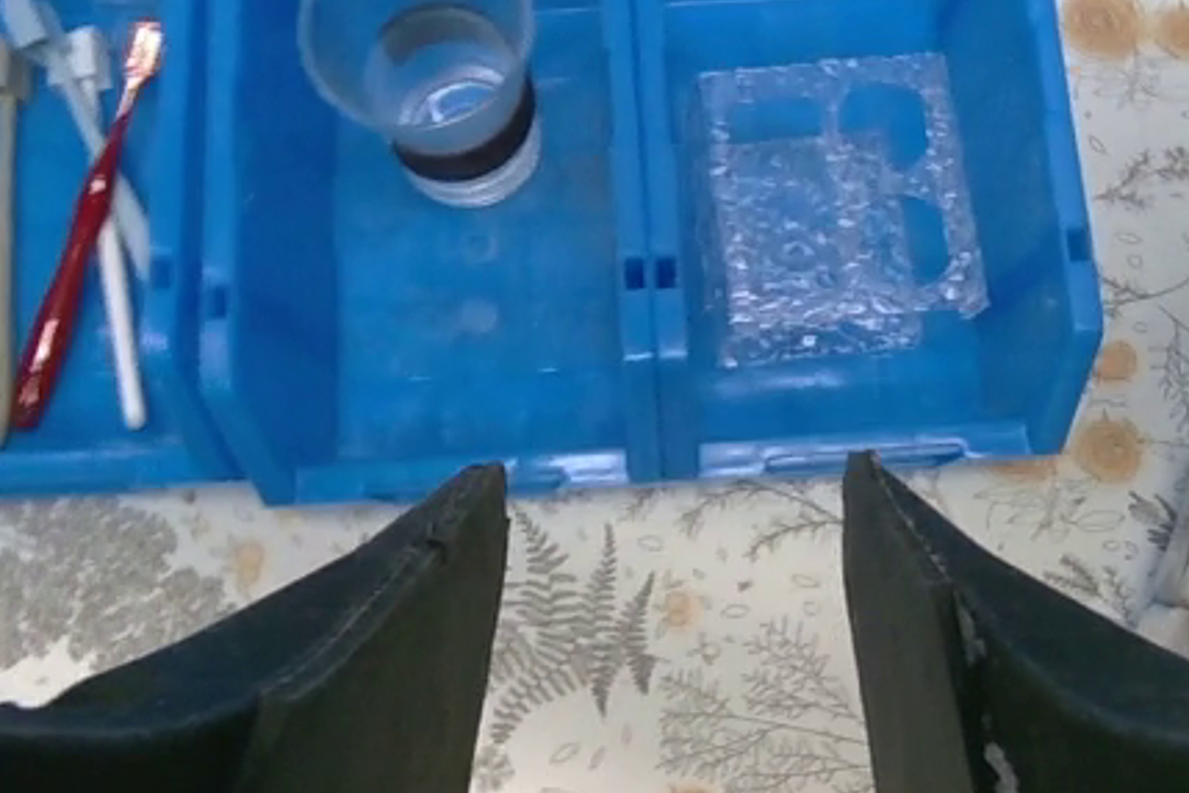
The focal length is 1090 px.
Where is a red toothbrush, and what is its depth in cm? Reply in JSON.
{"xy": [51, 334], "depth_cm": 45.8}
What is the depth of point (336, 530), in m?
0.461
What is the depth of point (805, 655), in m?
0.453
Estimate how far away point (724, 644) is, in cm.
45.4
